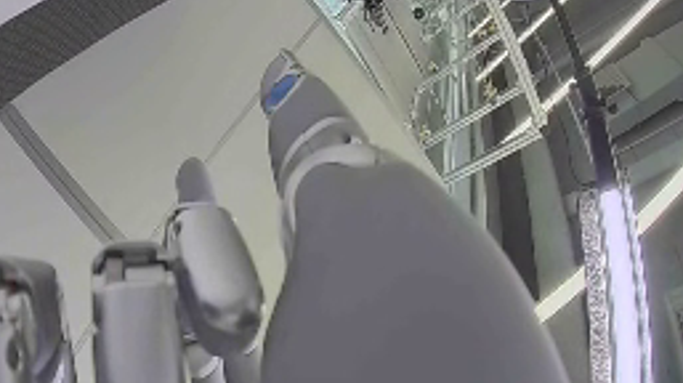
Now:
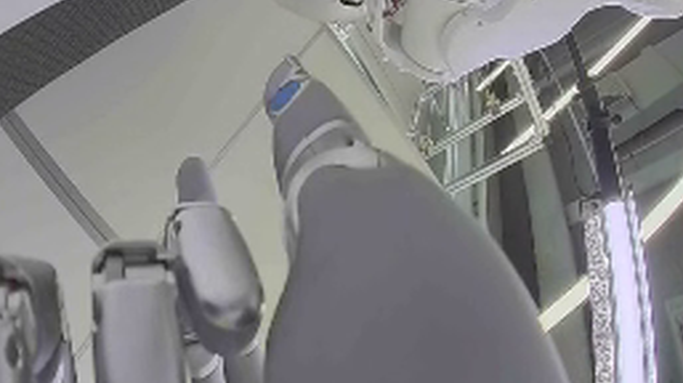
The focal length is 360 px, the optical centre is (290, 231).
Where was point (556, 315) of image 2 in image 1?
[554, 304]
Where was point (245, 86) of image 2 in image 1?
[242, 78]
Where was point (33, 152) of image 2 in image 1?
[31, 145]
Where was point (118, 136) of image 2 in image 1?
[116, 128]
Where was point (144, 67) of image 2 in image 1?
[142, 59]
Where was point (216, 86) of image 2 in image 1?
[214, 77]
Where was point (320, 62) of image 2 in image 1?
[316, 55]
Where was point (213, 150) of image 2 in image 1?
[211, 141]
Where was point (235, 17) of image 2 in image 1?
[232, 8]
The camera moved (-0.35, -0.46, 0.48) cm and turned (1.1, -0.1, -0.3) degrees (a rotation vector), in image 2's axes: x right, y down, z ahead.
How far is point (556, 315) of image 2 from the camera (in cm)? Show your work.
Same point in image 1: (554, 304)
Lens distortion: too large to triangulate
Estimated depth ≈ 132.6 cm
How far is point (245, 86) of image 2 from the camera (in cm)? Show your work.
Same point in image 1: (242, 78)
Lens distortion: too large to triangulate
Estimated depth ≈ 130.5 cm
